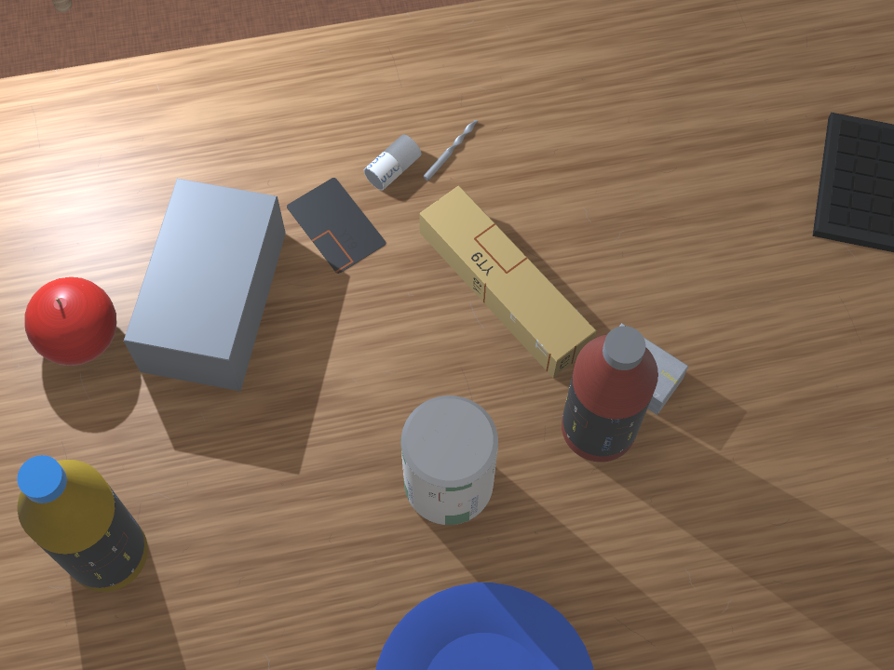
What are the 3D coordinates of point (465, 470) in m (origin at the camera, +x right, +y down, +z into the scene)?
(0.014, 0.102, 0.985)

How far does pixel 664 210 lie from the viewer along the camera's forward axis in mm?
1204

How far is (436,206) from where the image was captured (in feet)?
3.808

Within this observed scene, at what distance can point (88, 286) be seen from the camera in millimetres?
1103

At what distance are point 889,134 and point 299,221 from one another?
0.551 metres

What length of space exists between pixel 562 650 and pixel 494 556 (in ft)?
0.309

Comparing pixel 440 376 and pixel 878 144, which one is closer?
pixel 440 376

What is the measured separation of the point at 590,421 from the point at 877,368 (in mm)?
287

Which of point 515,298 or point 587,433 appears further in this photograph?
point 515,298

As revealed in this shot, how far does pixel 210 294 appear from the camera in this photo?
1.091 m

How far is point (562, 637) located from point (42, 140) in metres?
0.660

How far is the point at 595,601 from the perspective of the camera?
3.465 feet

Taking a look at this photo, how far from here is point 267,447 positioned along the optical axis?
43.63 inches

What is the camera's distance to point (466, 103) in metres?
1.250

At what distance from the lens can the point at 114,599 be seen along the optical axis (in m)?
1.055

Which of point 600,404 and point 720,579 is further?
point 720,579

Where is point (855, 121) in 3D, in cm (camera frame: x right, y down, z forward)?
(38.1, -20.0, 122.8)
